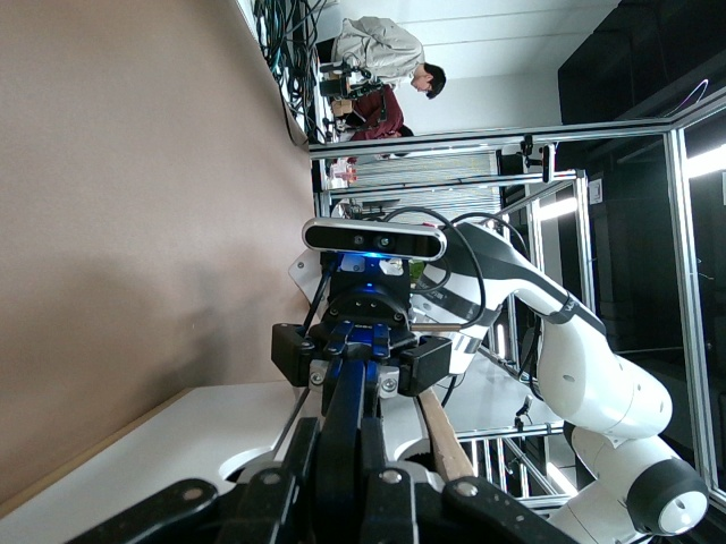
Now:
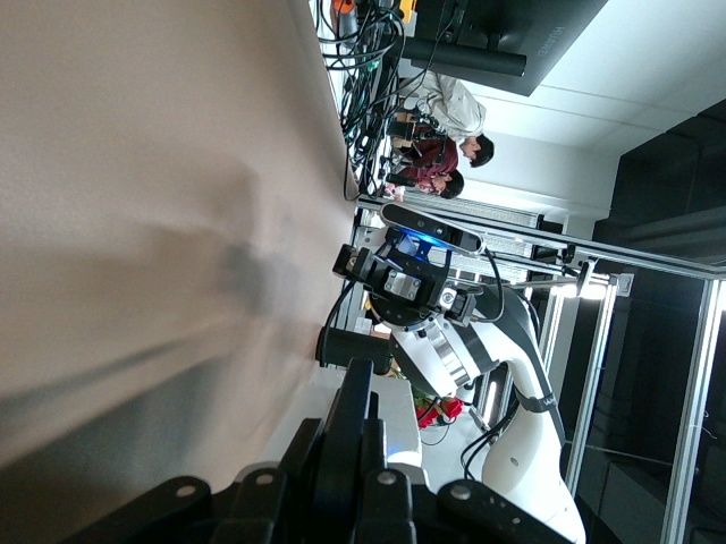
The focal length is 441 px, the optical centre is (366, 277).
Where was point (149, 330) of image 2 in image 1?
[82, 167]
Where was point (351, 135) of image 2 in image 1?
[277, 70]
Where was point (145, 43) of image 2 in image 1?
out of view
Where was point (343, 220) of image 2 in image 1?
[298, 169]
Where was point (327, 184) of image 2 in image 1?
[266, 115]
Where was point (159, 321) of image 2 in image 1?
[93, 163]
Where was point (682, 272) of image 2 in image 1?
[640, 132]
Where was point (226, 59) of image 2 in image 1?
out of view
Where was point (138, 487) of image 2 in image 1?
[127, 353]
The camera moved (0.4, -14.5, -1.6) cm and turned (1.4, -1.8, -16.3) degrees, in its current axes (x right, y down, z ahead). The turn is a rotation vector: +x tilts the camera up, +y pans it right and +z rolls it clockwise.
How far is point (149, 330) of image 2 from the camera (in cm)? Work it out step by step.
Match in image 1: (82, 167)
Lens distortion: small
Corrected for the turn = (82, 167) rotated by (-1.4, 1.8, 16.3) degrees = (142, 109)
Shift in y = 109 - 330 = -221 px
Pixels from centre = 109 - 277 = -168 px
Depth = (focal length · move down - pixels from centre · move ahead) / shift = (441 · (-14.5) - (-168) · (-1.6)) / (-221) = (-6394.5 - 268.8) / (-221) = -6663.3 / (-221) = 30.2 cm
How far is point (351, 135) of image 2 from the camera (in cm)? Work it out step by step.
Match in image 1: (277, 70)
Lens distortion: small
Corrected for the turn = (277, 70) rotated by (-1.4, 1.8, 16.3) degrees = (351, 69)
Shift in y = 69 - 135 = -66 px
Pixels from centre = 69 - 277 = -208 px
Depth = (focal length · move down - pixels from centre · move ahead) / shift = (441 · (-14.5) - (-208) · (-1.6)) / (-66) = (-6394.5 - 332.8) / (-66) = -6727.3 / (-66) = 101.9 cm
